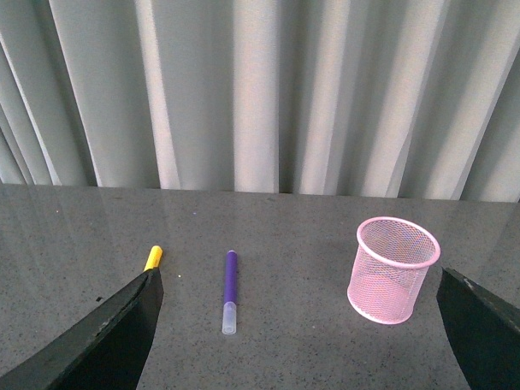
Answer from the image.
the purple pen offset from gripper (L/R) (inches; use signs: + is right) ... -2.1
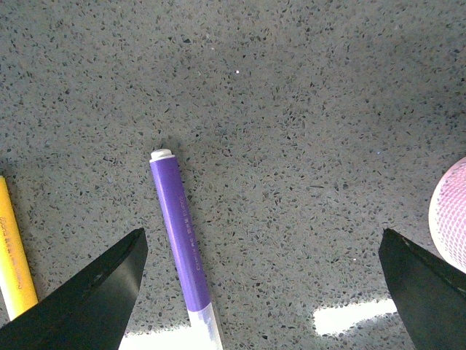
the purple pen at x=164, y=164 offset from gripper (L/R) (inches; use signs: + is right) ... -1.9
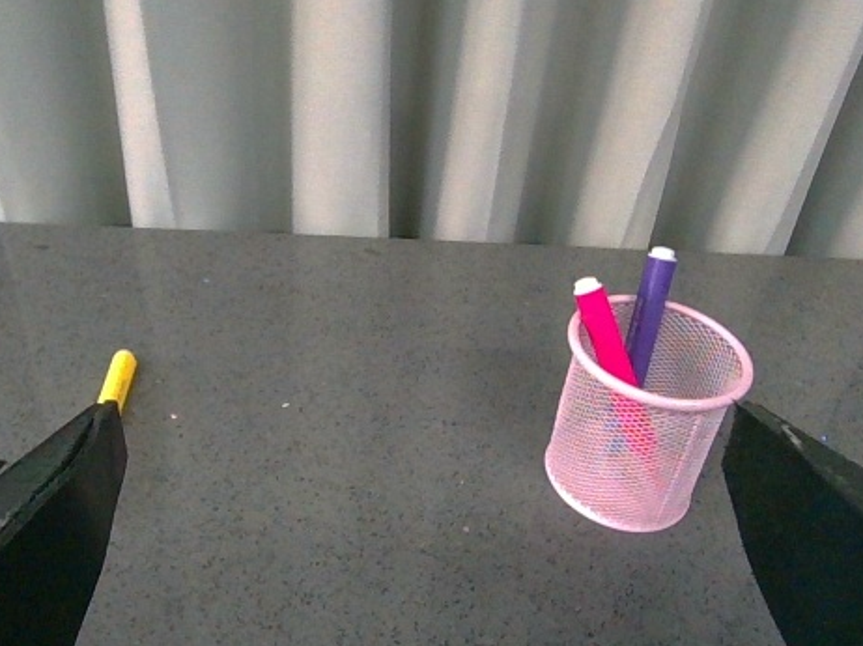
the purple pen offset from gripper (L/R) (inches; positive means right) ... 5.6
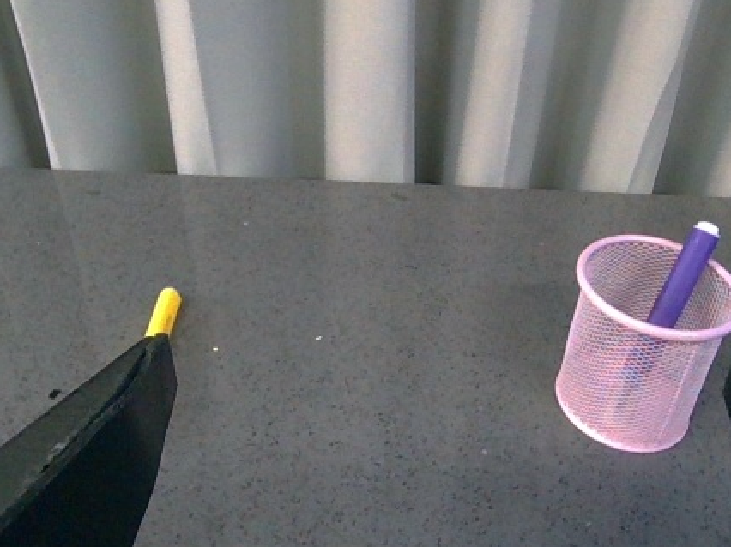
the purple pen offset from gripper (L/R) (inches; count right as positive) ... 6.8
